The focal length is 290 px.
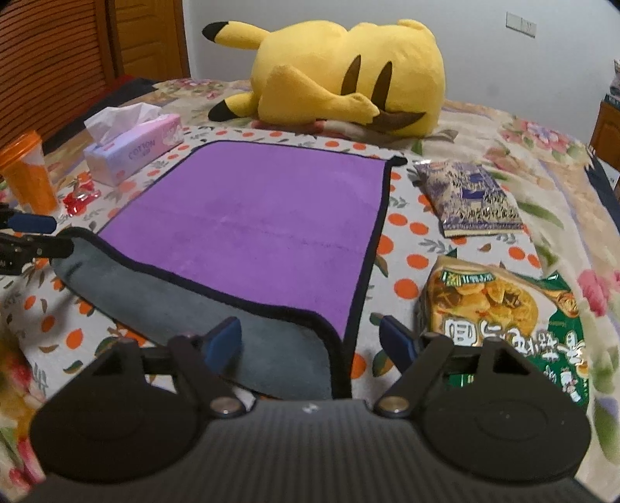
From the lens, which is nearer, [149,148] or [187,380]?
[187,380]

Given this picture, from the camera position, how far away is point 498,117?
0.59m

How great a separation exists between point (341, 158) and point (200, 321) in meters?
0.28

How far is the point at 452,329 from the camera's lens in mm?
147

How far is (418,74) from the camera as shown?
1.234 feet

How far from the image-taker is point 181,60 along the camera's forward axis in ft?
4.61

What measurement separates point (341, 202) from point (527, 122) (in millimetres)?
730

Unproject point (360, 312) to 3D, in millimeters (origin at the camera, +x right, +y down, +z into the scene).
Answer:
(36, 42, 200)

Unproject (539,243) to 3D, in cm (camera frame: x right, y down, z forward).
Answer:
(27.7, -1.1, 26.7)

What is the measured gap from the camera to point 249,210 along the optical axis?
0.28 metres

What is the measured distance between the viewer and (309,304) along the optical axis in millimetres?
204

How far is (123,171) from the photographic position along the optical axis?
0.34 m

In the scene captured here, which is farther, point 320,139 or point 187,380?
point 320,139

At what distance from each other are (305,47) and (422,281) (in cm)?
44.7

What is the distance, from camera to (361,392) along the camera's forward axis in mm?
157

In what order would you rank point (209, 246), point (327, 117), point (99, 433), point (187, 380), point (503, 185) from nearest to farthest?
point (99, 433)
point (187, 380)
point (209, 246)
point (503, 185)
point (327, 117)

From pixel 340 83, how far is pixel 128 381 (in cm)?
51.0

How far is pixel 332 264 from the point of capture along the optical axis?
9.14 inches

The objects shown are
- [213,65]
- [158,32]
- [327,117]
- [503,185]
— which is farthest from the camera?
[213,65]

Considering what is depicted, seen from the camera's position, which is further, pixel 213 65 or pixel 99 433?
pixel 213 65

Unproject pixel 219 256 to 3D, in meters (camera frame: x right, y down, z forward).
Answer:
(-0.078, 0.003, 0.238)

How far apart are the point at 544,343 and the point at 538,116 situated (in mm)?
1591
